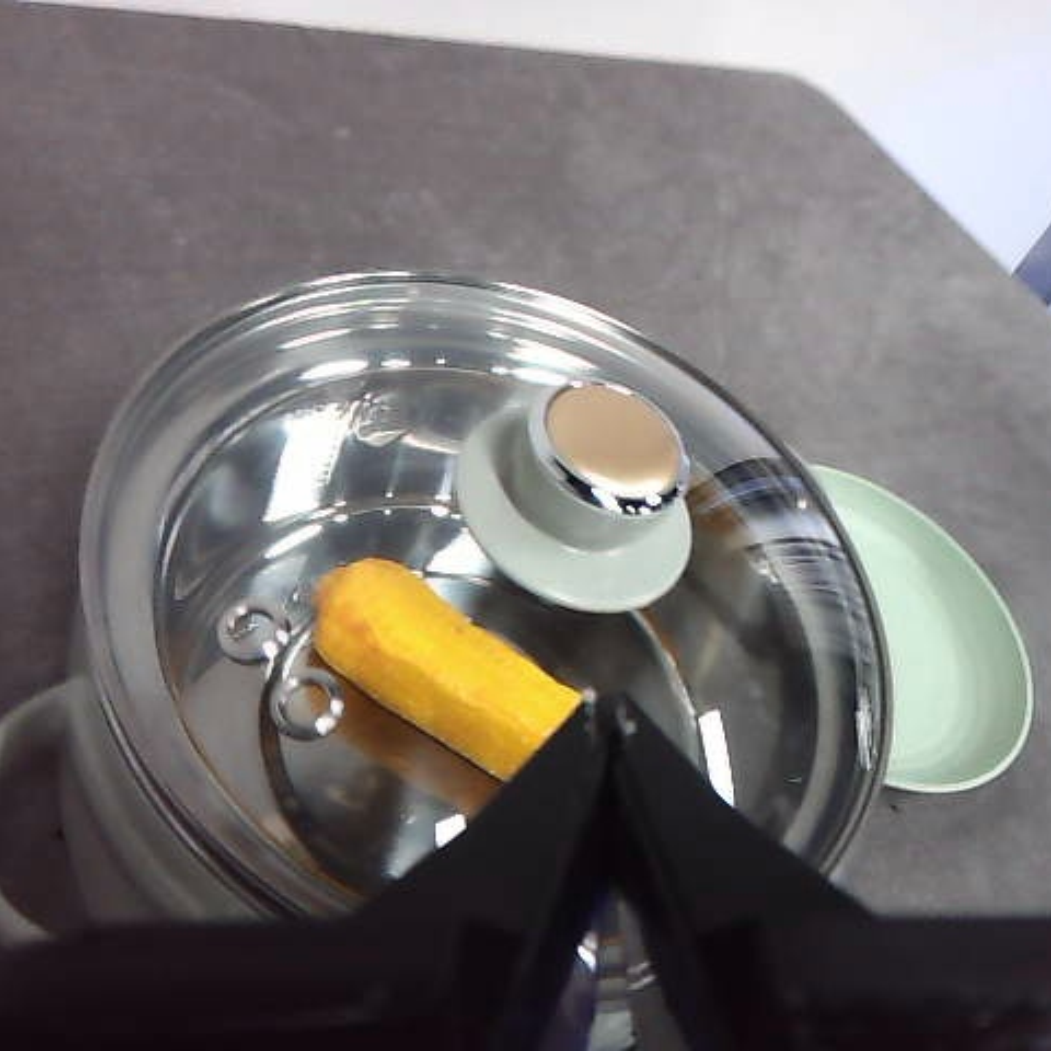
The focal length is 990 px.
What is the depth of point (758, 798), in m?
0.326
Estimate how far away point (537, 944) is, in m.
0.080
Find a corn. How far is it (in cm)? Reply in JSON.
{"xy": [441, 664], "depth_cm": 32.9}
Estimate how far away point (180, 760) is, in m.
0.228
